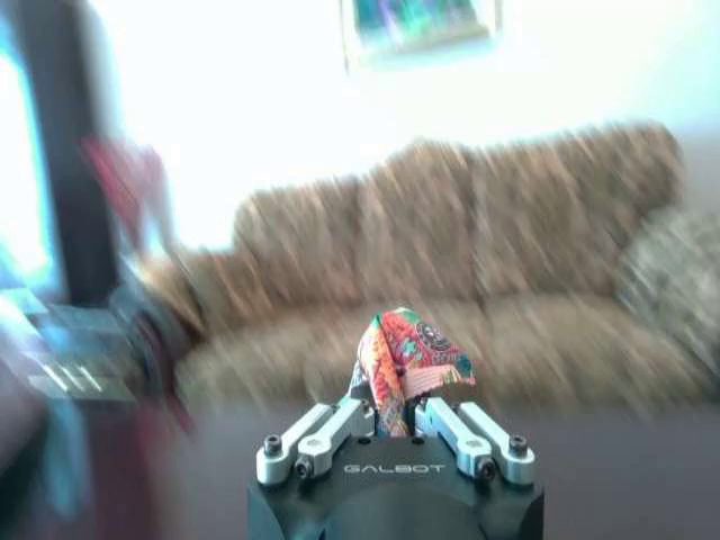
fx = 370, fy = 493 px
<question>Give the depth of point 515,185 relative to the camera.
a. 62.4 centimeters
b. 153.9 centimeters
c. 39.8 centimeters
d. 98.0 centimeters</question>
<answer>b.</answer>
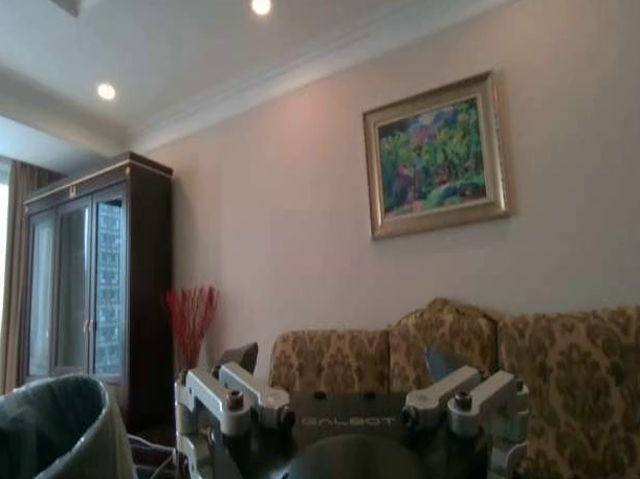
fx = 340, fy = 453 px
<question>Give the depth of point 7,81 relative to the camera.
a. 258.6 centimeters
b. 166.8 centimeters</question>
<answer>a.</answer>
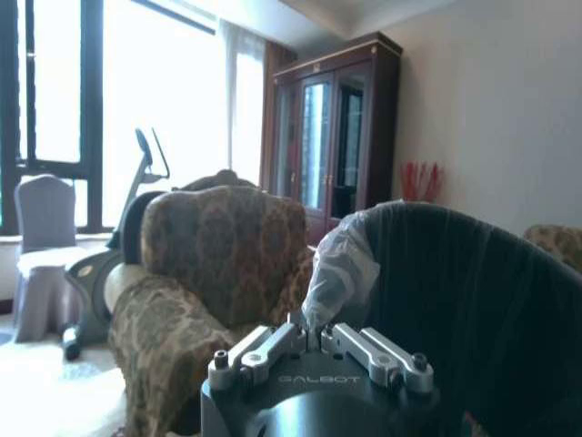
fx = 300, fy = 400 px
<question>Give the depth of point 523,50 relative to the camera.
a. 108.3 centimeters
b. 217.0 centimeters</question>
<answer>b.</answer>
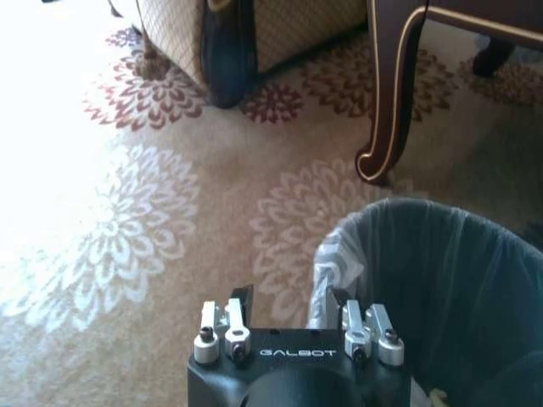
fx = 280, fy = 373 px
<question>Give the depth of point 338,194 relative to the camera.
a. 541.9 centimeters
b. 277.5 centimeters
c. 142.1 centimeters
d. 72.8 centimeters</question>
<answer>d.</answer>
